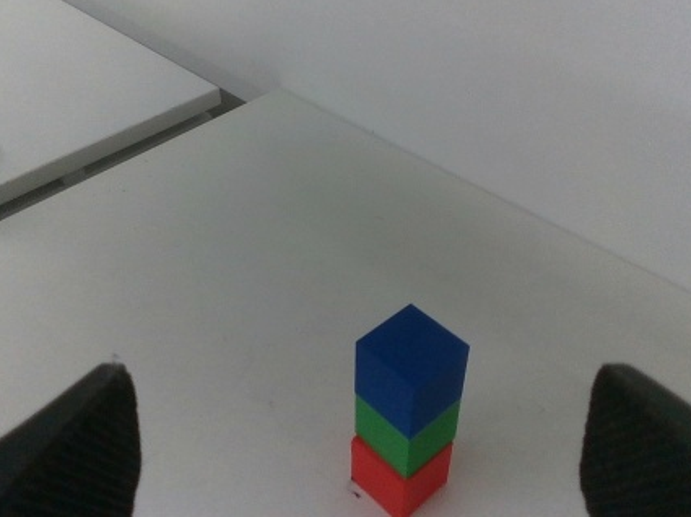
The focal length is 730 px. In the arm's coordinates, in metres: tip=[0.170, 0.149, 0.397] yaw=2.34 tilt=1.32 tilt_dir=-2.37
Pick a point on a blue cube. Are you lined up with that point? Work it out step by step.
Blue cube: at (412, 366)
Where the gripper would land if lowered straight down: below the image
Gap right in the image ≈ 0.046 m
Gap up in the image ≈ 0.231 m
Image right, in the arm's axes = (cos(yaw), sin(yaw)) = (cos(2.34), sin(2.34)) = (-0.696, 0.718)
Image up, in the arm's axes = (-sin(yaw), cos(yaw)) = (-0.718, -0.696)
Move = gap right * image right + gap up * image up = 0.046 * (-0.696, 0.718) + 0.231 * (-0.718, -0.696) = (-0.198, -0.128) m
New position = tip + move = (0.170, 0.149) + (-0.198, -0.128) = (-0.028, 0.021) m
Distance to move = sqrt((-0.198)^2 + (-0.128)^2) = 0.236 m
Lined up (within 0.02 m)? 0.236 >= 0.02, so no
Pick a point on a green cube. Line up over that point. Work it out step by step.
Green cube: at (408, 454)
Where the gripper would land if lowered straight down: below the image
Gap right in the image ≈ 0.047 m
Gap up in the image ≈ 0.226 m
Image right, in the arm's axes = (cos(yaw), sin(yaw)) = (cos(2.34), sin(2.34)) = (-0.696, 0.718)
Image up, in the arm's axes = (-sin(yaw), cos(yaw)) = (-0.718, -0.696)
Move = gap right * image right + gap up * image up = 0.047 * (-0.696, 0.718) + 0.226 * (-0.718, -0.696) = (-0.195, -0.124) m
New position = tip + move = (0.170, 0.149) + (-0.195, -0.124) = (-0.025, 0.025) m
Distance to move = sqrt((-0.195)^2 + (-0.124)^2) = 0.231 m
Lined up to begin with (within 0.02 m)? 0.231 >= 0.02, so no
